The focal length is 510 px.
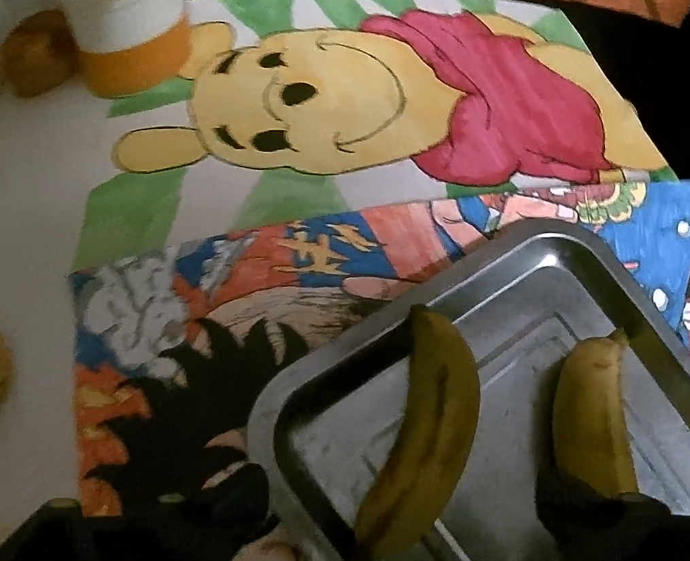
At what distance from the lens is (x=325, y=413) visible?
0.22 metres

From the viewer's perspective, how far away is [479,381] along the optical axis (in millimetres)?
206

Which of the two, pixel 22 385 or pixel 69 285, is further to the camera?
pixel 69 285

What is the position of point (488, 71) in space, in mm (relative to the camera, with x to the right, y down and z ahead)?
(99, -155, 335)

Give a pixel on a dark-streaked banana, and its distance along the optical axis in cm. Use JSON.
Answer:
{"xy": [423, 436], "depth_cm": 18.6}

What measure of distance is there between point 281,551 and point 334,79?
28.4 cm

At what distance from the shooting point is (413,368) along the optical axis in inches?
8.21

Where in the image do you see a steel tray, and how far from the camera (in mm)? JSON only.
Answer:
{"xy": [540, 235], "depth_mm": 242}

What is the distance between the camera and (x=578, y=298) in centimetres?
24.0

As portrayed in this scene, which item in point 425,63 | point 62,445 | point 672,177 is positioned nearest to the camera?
point 62,445

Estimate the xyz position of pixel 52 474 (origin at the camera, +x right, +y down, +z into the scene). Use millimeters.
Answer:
(-143, 86, 199)

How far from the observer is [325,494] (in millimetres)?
201

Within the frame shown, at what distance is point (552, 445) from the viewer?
209mm

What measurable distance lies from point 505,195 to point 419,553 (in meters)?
0.18

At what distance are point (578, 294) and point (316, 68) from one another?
0.23 metres

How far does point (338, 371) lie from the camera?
21.7cm

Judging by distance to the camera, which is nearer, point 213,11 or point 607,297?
point 607,297

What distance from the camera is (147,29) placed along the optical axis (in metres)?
0.28

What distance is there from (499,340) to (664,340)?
0.09 metres
